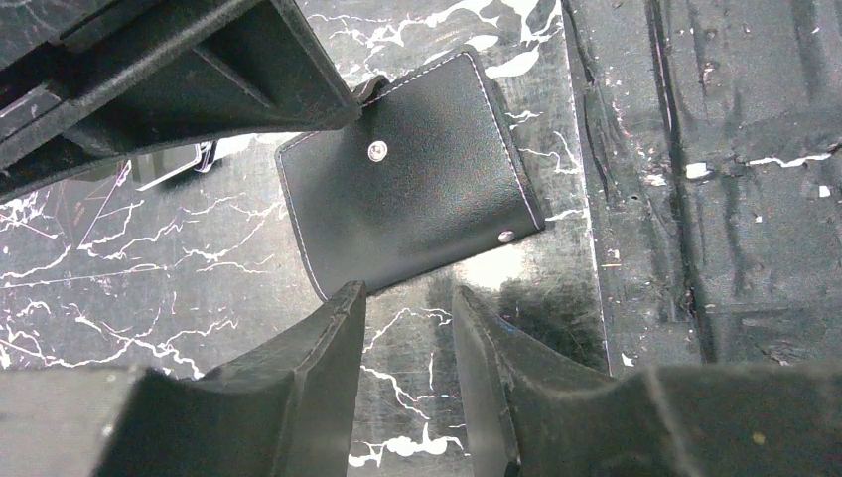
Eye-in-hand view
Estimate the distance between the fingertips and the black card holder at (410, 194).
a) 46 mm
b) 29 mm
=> a
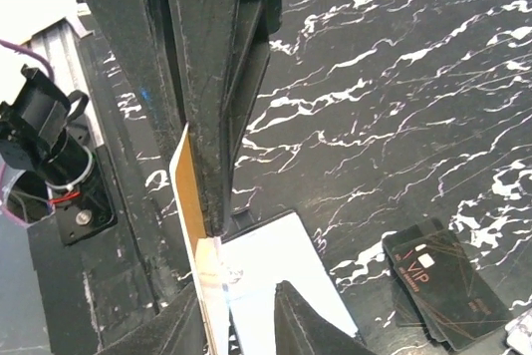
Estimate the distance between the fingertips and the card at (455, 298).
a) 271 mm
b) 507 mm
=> a
